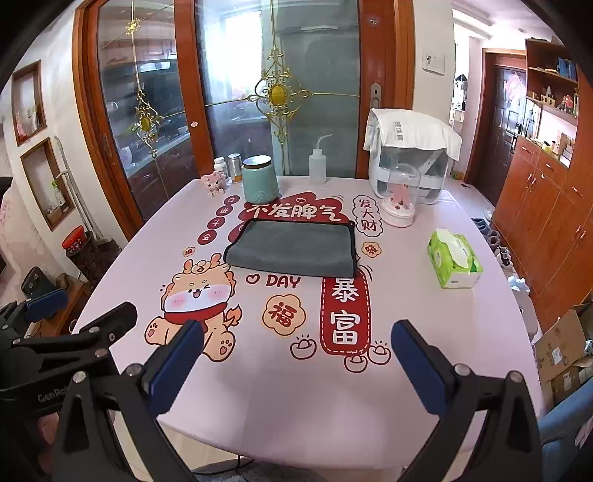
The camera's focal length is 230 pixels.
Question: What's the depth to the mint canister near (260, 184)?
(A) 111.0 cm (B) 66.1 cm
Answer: B

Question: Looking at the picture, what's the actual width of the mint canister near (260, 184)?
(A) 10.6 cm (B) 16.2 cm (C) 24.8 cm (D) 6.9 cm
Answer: A

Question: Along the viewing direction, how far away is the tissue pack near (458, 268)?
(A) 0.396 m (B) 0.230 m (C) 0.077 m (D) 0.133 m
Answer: A

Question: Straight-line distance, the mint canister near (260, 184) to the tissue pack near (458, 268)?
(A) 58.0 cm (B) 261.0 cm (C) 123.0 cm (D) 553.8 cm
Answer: A

